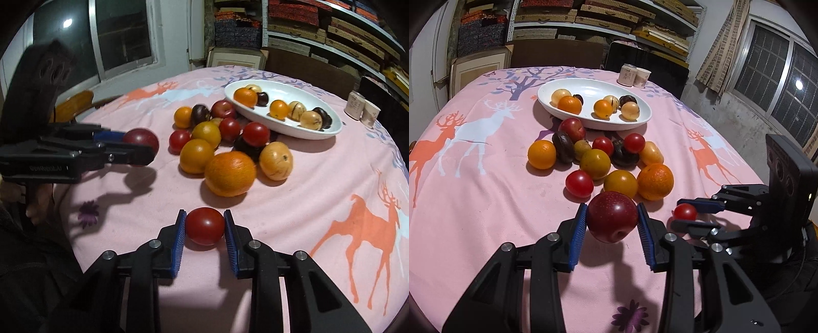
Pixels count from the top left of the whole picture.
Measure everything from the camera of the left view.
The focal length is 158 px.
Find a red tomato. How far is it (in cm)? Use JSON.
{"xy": [204, 225], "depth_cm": 10.3}
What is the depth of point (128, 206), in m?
0.147
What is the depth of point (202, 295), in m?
0.090
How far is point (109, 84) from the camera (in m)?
0.934
